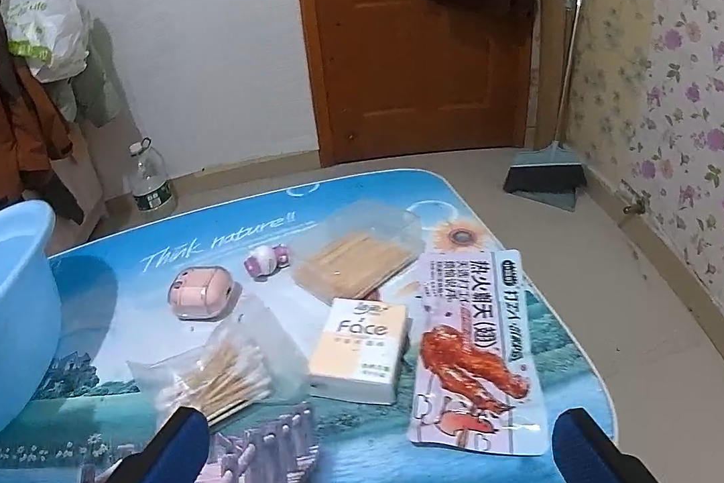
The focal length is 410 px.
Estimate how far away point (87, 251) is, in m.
0.374
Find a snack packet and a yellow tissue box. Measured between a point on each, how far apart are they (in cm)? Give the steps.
Snack packet: pixel (476, 349), depth ≈ 23.9 cm
Yellow tissue box: pixel (357, 351), depth ≈ 22.4 cm
Difference in the image plane ≈ 7.0 cm
Depth difference = 23.9 - 22.4 = 1.5 cm
Total distance = sqrt(difference in the image plane^2 + depth difference^2) = sqrt(7.0^2 + 1.5^2) = 7.2 cm
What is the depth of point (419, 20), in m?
1.295
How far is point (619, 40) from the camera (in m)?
0.993
